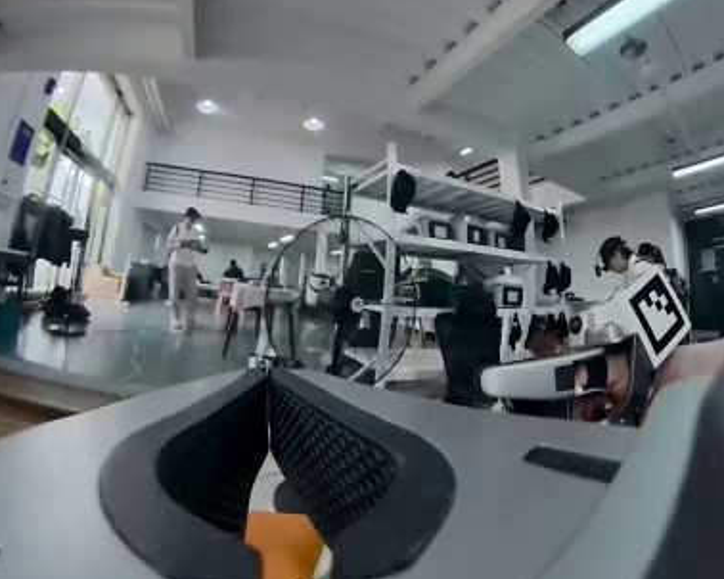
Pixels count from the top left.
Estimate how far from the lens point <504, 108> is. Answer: roughly 258.0 cm
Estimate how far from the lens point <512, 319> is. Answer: roughly 229.0 cm
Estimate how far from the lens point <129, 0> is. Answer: roughly 91.3 cm
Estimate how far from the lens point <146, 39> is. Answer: roughly 123.6 cm
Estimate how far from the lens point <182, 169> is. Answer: roughly 460.6 cm
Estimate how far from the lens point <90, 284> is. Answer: roughly 373.5 cm
